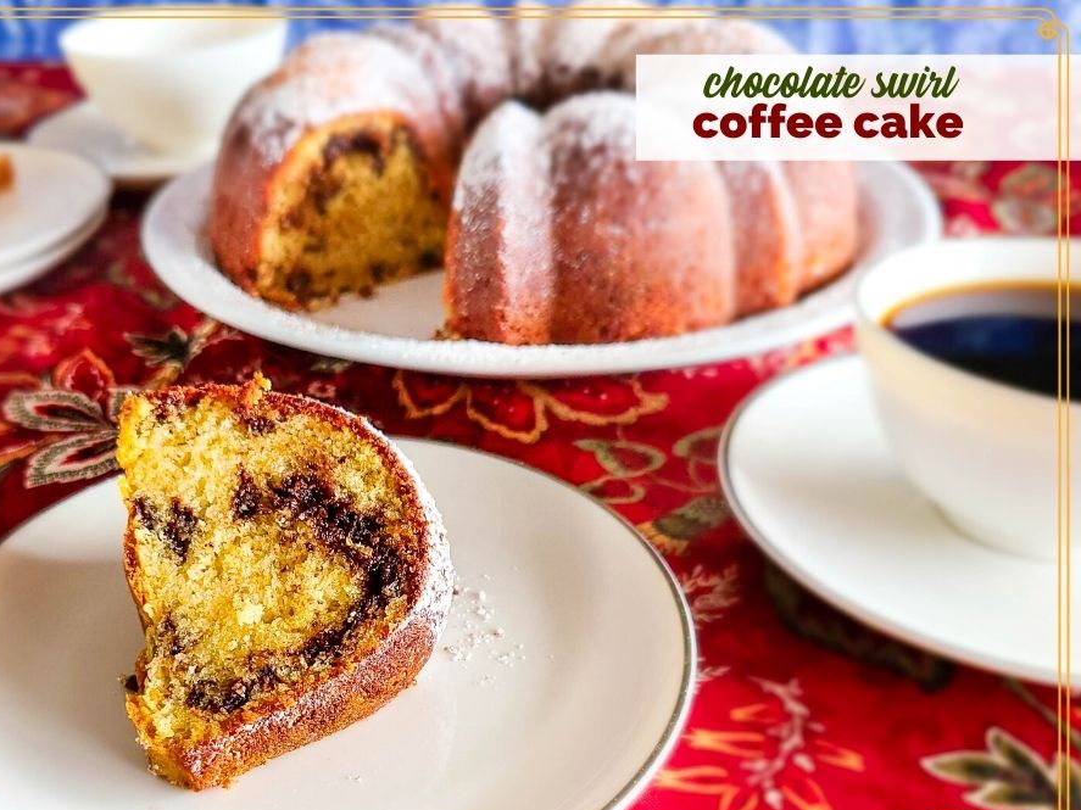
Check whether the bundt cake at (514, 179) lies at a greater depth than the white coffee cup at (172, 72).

no

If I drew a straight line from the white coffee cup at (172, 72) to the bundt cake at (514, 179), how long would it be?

8.4 inches

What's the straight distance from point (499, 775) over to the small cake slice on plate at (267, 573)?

3.1 inches

